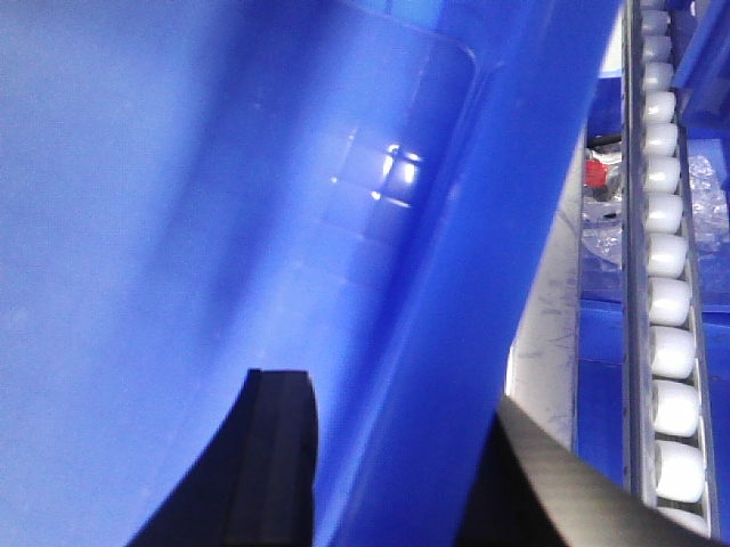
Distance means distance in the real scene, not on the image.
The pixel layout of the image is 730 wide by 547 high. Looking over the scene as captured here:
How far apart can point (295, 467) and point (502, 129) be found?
6.3 centimetres

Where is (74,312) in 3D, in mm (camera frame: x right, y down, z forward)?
(-125, 25, 246)

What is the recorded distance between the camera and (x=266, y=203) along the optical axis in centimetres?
26.5

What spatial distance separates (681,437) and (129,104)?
34.8cm

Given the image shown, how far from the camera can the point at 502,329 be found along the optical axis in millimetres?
83

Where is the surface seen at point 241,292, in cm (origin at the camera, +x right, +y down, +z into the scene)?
(-5.5, 1.7, 25.4)

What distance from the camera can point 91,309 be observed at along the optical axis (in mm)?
247

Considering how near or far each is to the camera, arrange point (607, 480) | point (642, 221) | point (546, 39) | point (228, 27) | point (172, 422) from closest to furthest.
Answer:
point (607, 480) → point (546, 39) → point (172, 422) → point (228, 27) → point (642, 221)

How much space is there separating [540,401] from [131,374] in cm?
20.8

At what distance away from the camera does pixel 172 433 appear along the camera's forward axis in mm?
236

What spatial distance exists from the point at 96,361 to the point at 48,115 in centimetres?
11.9

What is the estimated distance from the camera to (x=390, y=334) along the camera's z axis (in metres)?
0.244

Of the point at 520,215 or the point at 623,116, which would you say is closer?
the point at 520,215

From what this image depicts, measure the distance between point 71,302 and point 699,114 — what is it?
1.565 feet

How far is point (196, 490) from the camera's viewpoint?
0.073m

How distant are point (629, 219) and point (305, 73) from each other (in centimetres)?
25.6

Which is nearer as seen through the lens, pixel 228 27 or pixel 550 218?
pixel 550 218

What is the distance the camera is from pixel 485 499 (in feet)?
0.245

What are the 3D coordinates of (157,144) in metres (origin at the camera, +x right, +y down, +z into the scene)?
(-0.098, -0.052, 0.269)

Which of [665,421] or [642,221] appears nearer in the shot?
[665,421]

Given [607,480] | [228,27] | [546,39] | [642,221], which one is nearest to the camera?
[607,480]

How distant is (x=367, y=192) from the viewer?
10.62 inches

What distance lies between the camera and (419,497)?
7.0 centimetres
